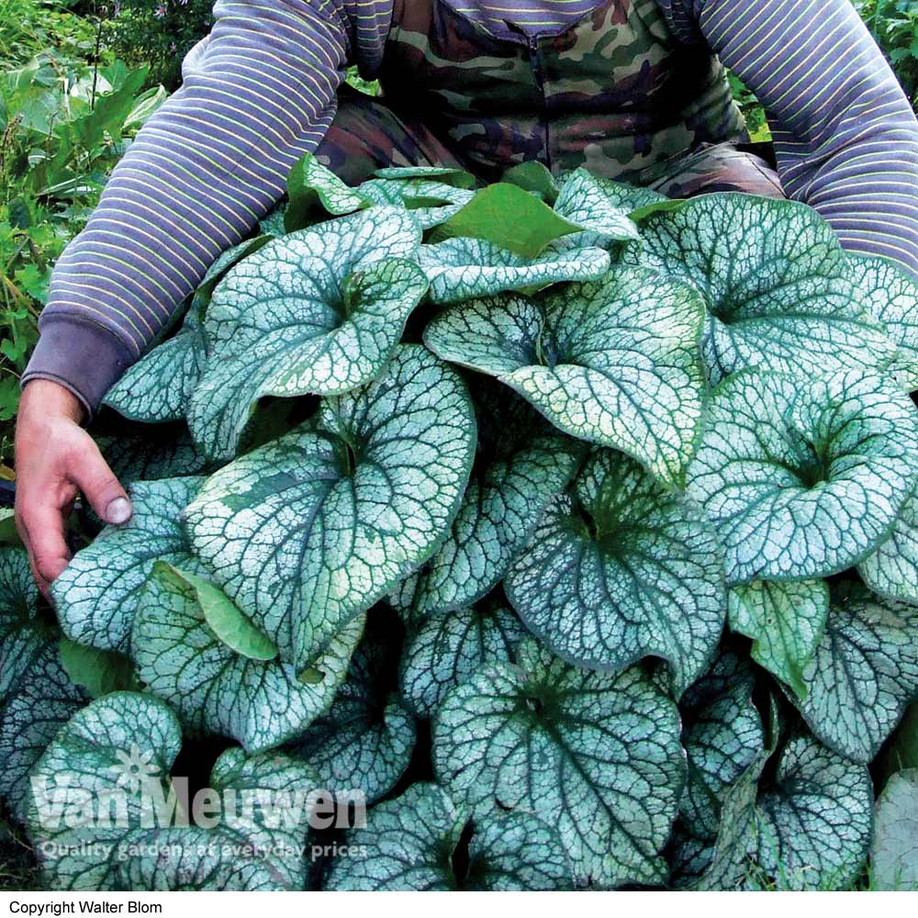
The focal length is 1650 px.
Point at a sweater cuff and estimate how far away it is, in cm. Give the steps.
Position in the image: (79, 360)
Edge pixels: (35, 347), (124, 372)
Size in pixels = sqrt((124 - 35)**2 + (372 - 347)**2) = 92 px
Physical size ~ 8.6 cm
Distance from the camera = focal length * physical size / size in pixels = 1650 * 8.6 / 92 = 154.2 cm
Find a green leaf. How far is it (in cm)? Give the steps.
Position in the image: (341, 505)
Edge pixels: (239, 604), (462, 384)
Size in pixels = sqrt((462 - 239)**2 + (604 - 384)**2) = 313 px
Physical size ~ 25.5 cm
Distance from the camera = focal length * physical size / size in pixels = 1650 * 25.5 / 313 = 134.4 cm
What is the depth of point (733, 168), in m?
1.72
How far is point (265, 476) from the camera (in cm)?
137.1
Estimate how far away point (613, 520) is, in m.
1.40
